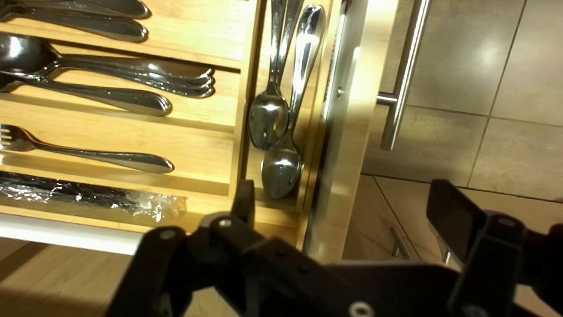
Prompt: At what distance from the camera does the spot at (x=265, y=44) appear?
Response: 0.282 metres

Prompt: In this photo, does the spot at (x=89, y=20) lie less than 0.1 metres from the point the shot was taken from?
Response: No

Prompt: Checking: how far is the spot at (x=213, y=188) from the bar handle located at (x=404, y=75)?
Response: 0.192 metres

